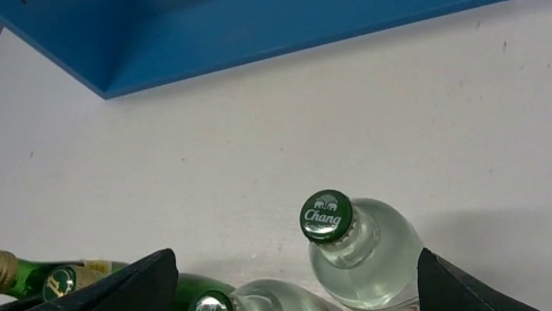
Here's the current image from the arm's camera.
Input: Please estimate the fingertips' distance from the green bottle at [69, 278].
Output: 5.9 inches.
